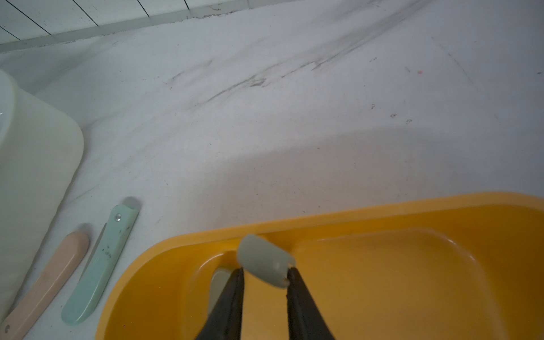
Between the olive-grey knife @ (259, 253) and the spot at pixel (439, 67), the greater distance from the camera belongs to the spot at pixel (439, 67).
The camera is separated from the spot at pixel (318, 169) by sixteen centimetres.
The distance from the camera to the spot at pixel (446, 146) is fifteen centimetres.
